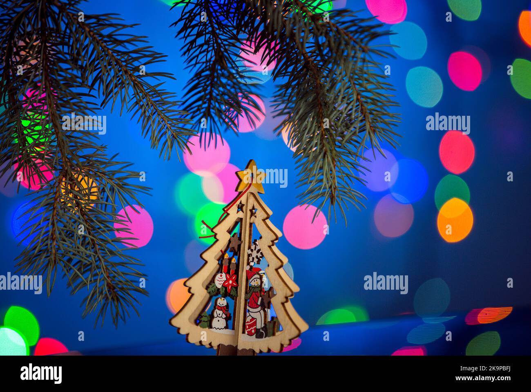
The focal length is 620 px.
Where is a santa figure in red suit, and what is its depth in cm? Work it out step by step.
Location: (255, 305)
Edge pixels: (253, 267), (257, 338)
Apparent size = sqrt((257 - 253)**2 + (338 - 267)**2) = 71 px
Actual size ~ 3.9 cm
Distance = focal length * actual size / apparent size = 620 * 3.9 / 71 = 34.1 cm
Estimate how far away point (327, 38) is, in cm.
25.3
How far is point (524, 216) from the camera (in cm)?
42.5
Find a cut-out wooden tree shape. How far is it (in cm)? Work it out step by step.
Location: (242, 281)
Edge pixels: (235, 353), (251, 160)
Apparent size = sqrt((251 - 235)**2 + (353 - 160)**2) = 194 px
Actual size ~ 10.5 cm
Distance = focal length * actual size / apparent size = 620 * 10.5 / 194 = 33.6 cm
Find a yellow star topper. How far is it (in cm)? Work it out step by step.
Location: (250, 177)
Edge pixels: (238, 191), (258, 170)
Apparent size = sqrt((258 - 238)**2 + (191 - 170)**2) = 29 px
Actual size ~ 1.6 cm
Distance = focal length * actual size / apparent size = 620 * 1.6 / 29 = 34.2 cm
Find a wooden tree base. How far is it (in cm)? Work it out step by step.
Location: (233, 351)
Edge pixels: (217, 349), (256, 353)
Apparent size = sqrt((256 - 217)**2 + (353 - 349)**2) = 39 px
Actual size ~ 2.1 cm
Distance = focal length * actual size / apparent size = 620 * 2.1 / 39 = 33.4 cm
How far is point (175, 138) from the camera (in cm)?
29.5
